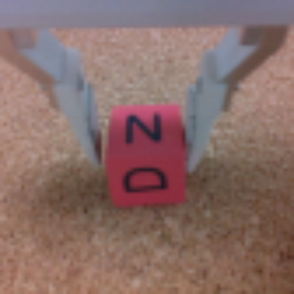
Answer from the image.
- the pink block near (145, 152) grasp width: 35mm
